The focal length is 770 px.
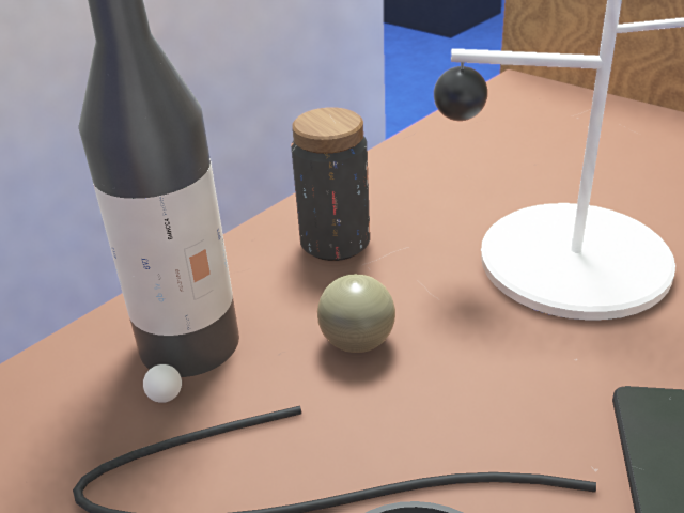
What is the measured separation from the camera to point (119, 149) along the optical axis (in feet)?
1.467

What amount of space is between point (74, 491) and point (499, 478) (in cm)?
25.8

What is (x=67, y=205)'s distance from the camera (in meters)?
0.829

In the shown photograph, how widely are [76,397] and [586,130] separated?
1.938 feet

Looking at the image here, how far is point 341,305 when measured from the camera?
20.95 inches

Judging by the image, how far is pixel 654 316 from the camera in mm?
582

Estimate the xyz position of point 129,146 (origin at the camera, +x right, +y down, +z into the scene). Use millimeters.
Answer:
(-124, -64, 446)

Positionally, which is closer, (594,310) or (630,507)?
(630,507)

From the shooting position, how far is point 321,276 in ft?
2.114

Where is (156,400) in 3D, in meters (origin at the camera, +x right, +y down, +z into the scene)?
(-0.126, 0.098, 0.522)

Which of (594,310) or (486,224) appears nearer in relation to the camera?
(594,310)

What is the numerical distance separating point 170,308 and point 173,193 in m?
0.087

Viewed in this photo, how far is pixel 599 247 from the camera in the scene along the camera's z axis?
0.635 metres

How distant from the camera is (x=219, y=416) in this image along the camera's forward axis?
519 millimetres

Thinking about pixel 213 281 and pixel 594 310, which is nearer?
pixel 213 281

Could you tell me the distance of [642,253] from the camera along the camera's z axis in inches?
24.59

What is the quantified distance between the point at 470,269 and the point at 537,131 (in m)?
0.270
